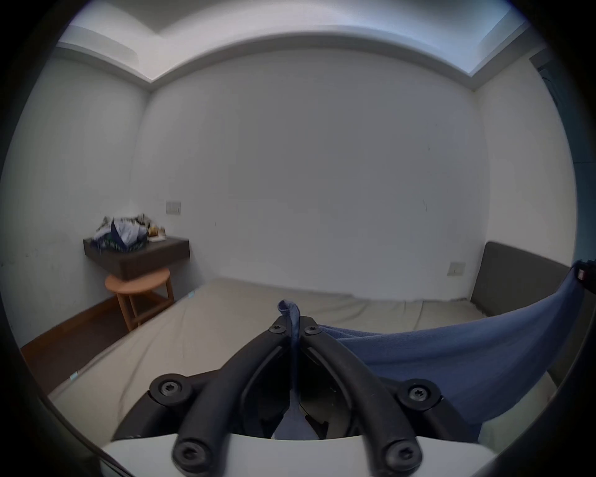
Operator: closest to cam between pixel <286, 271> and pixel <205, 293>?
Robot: pixel <205, 293>
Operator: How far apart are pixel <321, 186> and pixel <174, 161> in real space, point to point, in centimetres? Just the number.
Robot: 119.2
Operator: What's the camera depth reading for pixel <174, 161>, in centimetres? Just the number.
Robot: 111.8
